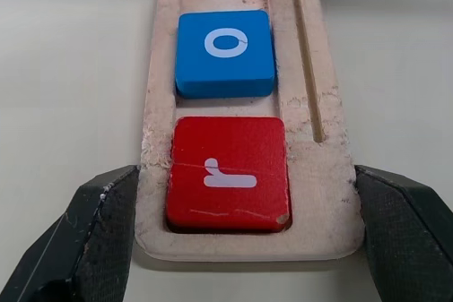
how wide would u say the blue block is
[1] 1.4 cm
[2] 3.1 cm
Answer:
2
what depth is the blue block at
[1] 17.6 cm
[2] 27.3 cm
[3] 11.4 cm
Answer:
3
